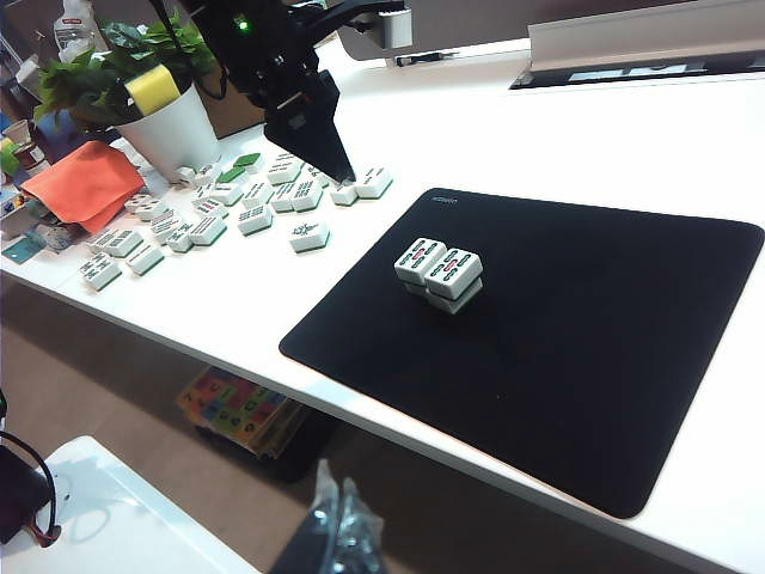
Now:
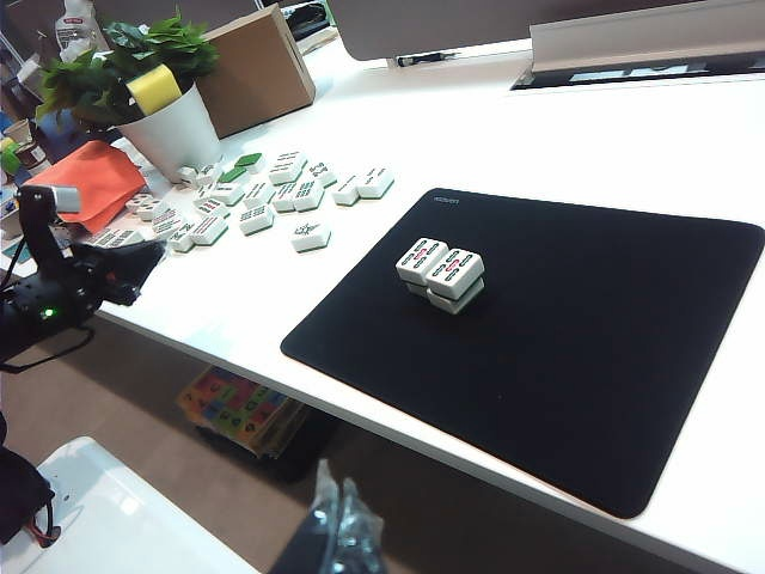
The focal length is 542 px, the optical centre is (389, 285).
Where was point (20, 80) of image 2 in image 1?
[19, 81]
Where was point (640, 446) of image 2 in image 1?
[638, 446]
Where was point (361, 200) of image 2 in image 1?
[360, 200]
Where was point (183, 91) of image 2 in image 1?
[182, 91]
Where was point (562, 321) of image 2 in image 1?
[560, 320]
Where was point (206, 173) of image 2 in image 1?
[204, 173]
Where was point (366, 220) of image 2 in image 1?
[365, 220]
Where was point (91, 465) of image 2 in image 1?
[91, 465]
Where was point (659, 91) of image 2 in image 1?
[659, 90]
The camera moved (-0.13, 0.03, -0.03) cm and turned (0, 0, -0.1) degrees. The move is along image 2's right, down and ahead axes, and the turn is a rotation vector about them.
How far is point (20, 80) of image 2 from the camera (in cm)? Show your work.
Same point in image 1: (19, 81)
Lens distortion: small
With the camera's turn undone = (19, 81) rotated by (0, 0, 0.1) degrees = (19, 80)
Shift in x = 19 - 20 = -1 px, too small to triangulate
Depth ≈ 149.7 cm
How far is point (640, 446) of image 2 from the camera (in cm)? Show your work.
Same point in image 1: (638, 446)
Lens distortion: small
With the camera's turn undone = (638, 446) rotated by (0, 0, 0.1) degrees = (638, 446)
Shift in x = 638 - 640 = -2 px, too small to triangulate
Depth ≈ 35.6 cm
